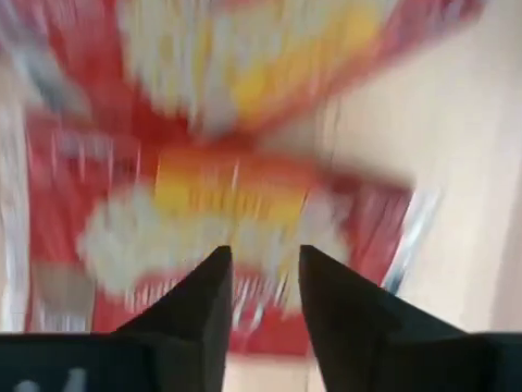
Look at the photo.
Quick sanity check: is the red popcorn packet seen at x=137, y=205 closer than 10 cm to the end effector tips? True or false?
true
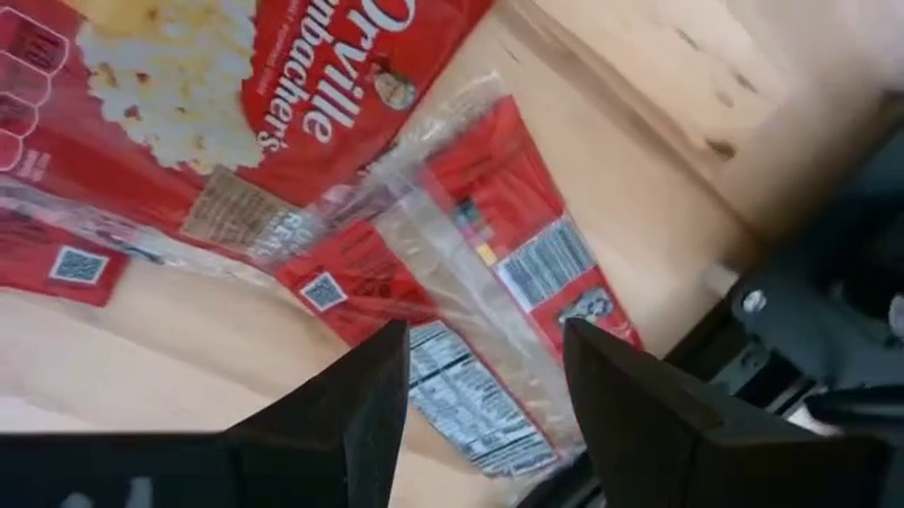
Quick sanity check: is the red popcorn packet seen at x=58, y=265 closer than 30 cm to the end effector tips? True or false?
true
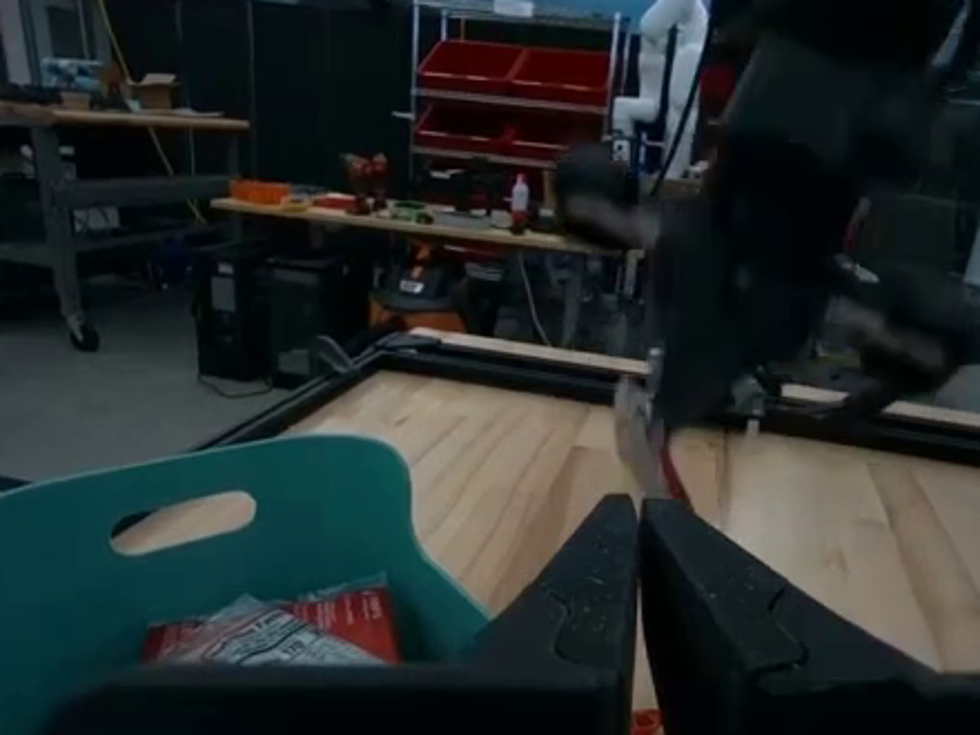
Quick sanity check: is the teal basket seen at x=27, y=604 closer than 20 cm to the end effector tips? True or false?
false
